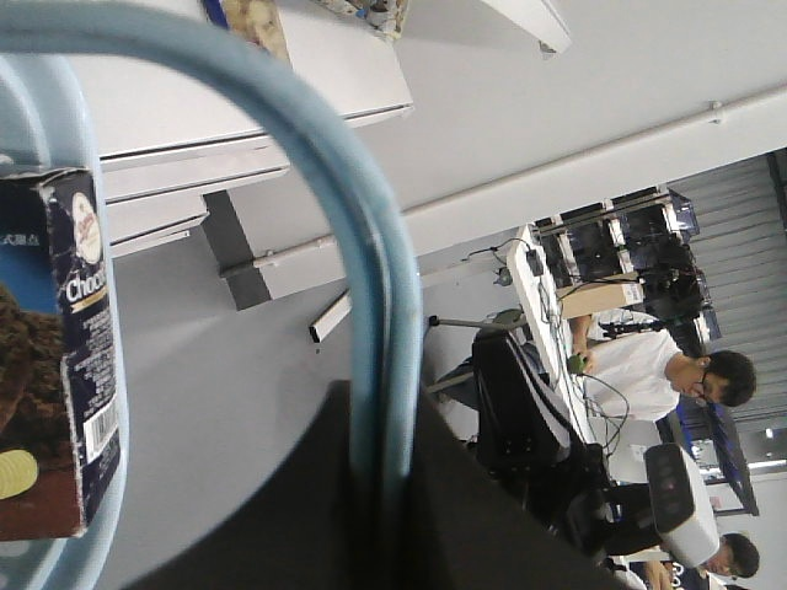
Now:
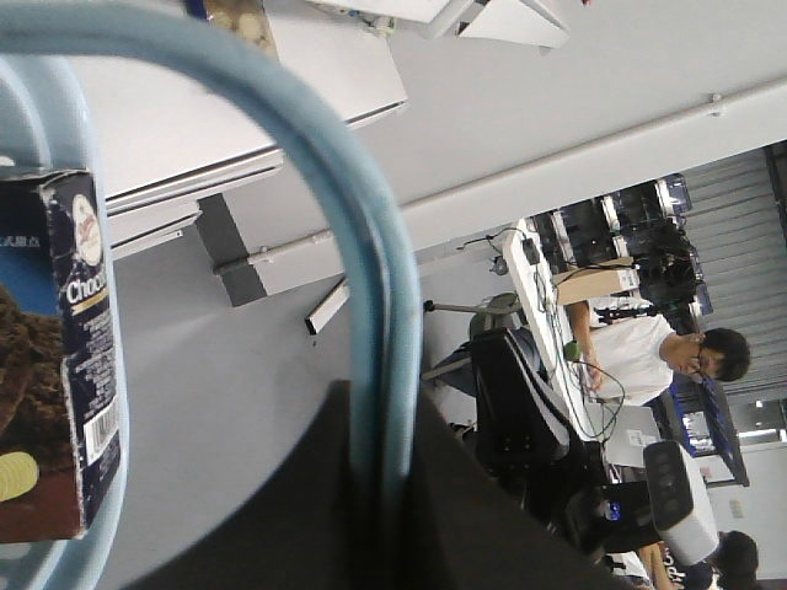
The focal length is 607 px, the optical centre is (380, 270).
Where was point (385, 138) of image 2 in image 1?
[390, 142]
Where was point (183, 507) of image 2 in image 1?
[181, 506]
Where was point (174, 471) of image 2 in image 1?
[172, 469]
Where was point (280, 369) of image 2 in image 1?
[283, 375]
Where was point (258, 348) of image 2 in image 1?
[261, 352]
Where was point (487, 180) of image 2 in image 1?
[490, 185]
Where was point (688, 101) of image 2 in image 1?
[688, 109]
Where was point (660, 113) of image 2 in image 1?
[661, 121]
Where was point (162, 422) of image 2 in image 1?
[163, 419]
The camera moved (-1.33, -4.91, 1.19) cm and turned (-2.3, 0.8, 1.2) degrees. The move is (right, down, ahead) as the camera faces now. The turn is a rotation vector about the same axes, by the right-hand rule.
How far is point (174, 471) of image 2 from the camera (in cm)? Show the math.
Match in image 1: (172, 469)
Lens distortion: small
Corrected for the turn = (172, 469) rotated by (2.3, -0.8, -1.2) degrees = (169, 448)
Shift in y = 448 - 471 = -23 px
Pixels from centre = 448 - 270 = 178 px
Depth = (focal length × move down - pixels from centre × move ahead) / shift = (607 × (-4.91) - 178 × 1.19) / (-23) = (-2980.37 - 211.82) / (-23) = -3192.19 / (-23) = 138.8 cm
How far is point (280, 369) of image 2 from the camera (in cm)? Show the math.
Match in image 1: (283, 375)
Lens distortion: small
Corrected for the turn = (283, 375) rotated by (2.3, -0.8, -1.2) degrees = (277, 352)
Shift in y = 352 - 369 = -17 px
Pixels from centre = 352 - 270 = 82 px
Depth = (focal length × move down - pixels from centre × move ahead) / shift = (607 × (-4.91) - 82 × 1.19) / (-17) = (-2980.37 - 97.58) / (-17) = -3077.95 / (-17) = 181.1 cm
